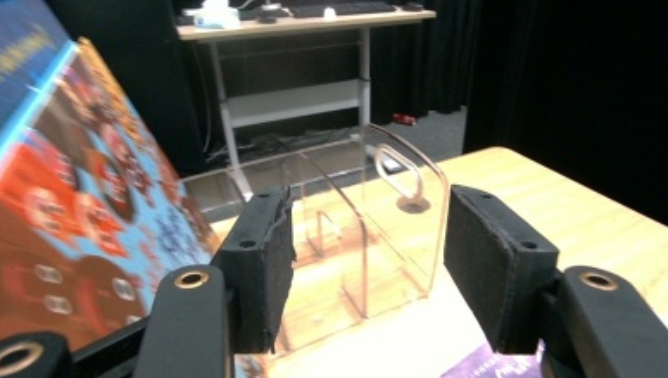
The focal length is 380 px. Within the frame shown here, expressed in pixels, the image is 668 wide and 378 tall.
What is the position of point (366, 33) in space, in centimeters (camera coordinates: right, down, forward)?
(16.5, -78.2, 189.2)

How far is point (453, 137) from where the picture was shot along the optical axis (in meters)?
2.341

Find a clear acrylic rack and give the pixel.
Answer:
(389,237)

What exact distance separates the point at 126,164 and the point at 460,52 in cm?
263.8

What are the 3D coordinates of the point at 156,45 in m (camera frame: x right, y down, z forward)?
(-0.671, -0.541, 1.414)

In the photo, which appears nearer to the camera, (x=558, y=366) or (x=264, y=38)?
(x=558, y=366)

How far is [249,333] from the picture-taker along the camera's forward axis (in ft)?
0.244

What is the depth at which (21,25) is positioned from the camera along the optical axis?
20.5 cm

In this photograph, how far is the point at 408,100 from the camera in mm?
2535

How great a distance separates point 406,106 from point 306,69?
2.827 ft

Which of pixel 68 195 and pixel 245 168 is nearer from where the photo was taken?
pixel 68 195

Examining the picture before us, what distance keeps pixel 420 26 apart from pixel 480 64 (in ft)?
3.351

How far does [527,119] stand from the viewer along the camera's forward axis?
1.532 meters

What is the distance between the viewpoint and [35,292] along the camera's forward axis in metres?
0.101

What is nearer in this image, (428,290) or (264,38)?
(428,290)

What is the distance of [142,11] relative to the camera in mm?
1362

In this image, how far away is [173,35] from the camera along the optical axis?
1.372 meters

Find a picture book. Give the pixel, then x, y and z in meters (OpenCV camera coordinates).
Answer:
[49, 201], at (-0.098, 0.004, 0.127)

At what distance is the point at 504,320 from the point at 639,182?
1.495m
